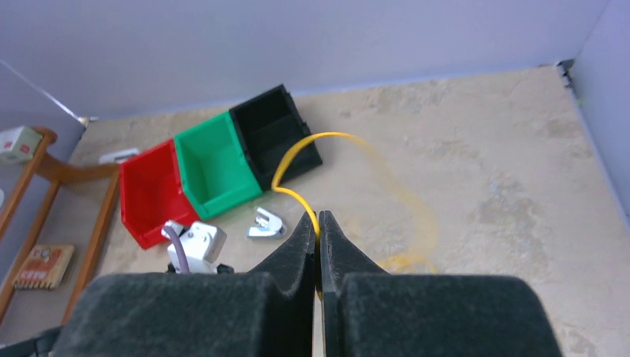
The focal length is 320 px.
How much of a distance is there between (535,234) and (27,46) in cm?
102.5

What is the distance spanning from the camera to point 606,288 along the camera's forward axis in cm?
41.4

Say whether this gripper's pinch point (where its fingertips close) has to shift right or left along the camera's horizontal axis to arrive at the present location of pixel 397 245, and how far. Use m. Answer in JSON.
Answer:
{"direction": "right", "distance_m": 0.121}

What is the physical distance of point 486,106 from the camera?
59.4cm

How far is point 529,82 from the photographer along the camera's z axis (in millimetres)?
598

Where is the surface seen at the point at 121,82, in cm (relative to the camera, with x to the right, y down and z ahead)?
(-46.5, -23.7, 74.4)

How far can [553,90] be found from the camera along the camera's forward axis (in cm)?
57.8

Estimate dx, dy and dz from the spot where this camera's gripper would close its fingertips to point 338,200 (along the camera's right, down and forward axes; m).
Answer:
(0.032, 0.014, 0.420)

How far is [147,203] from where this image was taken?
0.65 m

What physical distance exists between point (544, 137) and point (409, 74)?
27.5 cm

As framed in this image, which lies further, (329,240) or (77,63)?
(77,63)

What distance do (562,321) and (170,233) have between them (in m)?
0.50

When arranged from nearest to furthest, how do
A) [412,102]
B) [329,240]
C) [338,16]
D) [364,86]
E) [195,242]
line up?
[329,240] → [195,242] → [338,16] → [412,102] → [364,86]

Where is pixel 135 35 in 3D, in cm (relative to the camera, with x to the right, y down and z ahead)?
(-36.6, -29.2, 62.9)

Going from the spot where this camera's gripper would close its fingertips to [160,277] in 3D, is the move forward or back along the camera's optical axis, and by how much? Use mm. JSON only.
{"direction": "back", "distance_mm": 115}

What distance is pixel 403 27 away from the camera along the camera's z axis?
576 mm

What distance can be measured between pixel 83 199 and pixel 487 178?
0.83m

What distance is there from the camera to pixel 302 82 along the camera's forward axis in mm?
705

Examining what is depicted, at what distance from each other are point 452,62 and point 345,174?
1.019 ft

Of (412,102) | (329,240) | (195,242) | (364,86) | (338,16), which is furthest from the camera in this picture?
(364,86)

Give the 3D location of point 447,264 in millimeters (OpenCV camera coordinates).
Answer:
(187, 119, 475)

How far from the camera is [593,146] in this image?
20.11 inches

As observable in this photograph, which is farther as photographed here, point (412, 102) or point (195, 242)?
point (412, 102)

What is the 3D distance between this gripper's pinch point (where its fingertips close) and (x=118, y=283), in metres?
0.12

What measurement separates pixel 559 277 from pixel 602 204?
135 mm

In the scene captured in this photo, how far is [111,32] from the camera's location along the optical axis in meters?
0.63

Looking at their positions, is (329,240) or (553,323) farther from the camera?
(553,323)
